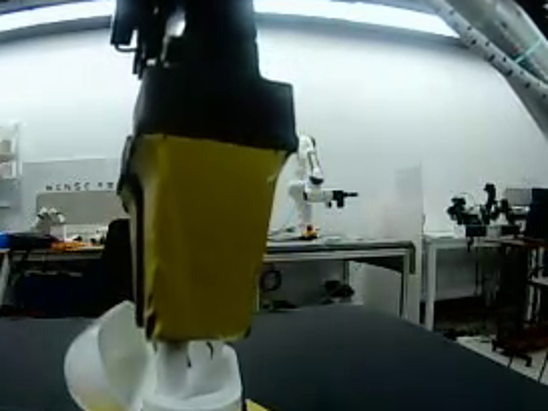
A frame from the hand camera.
nearest pick (the spot at (518, 329), the spot at (203, 227)) - the spot at (203, 227)
nearest pick (the spot at (189, 165), the spot at (374, 163)) - the spot at (189, 165)
nearest pick (the spot at (267, 111), the spot at (466, 157)) - the spot at (267, 111)
